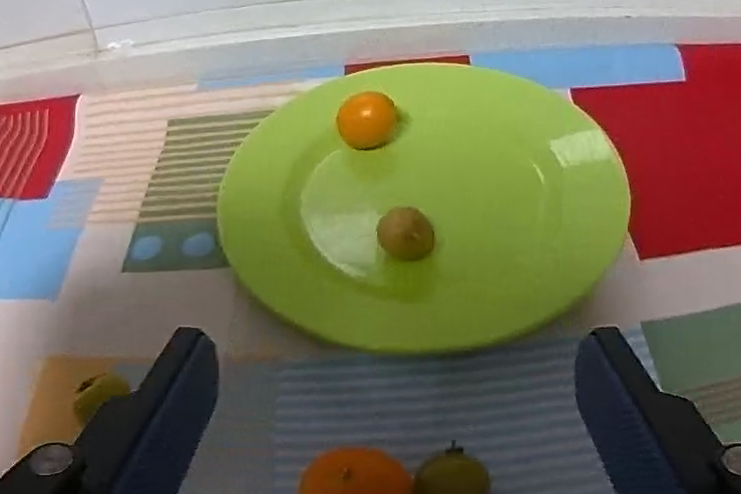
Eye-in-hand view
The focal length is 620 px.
What's the length of the vector from the lime green plate located at (517,180) to the green fruit located at (450,484)?
Options: 17.9 cm | 5.2 cm | 9.6 cm
Answer: 17.9 cm
Teleop here, how wide is the lime green plate located at (517,180) so I can set the jaws?
Options: 34.0 cm | 54.5 cm | 21.2 cm | 13.2 cm
Answer: 21.2 cm
In this image, which is closer: the green fruit located at (450,484) or the lime green plate located at (517,180)?
Options: the green fruit | the lime green plate
Answer: the green fruit
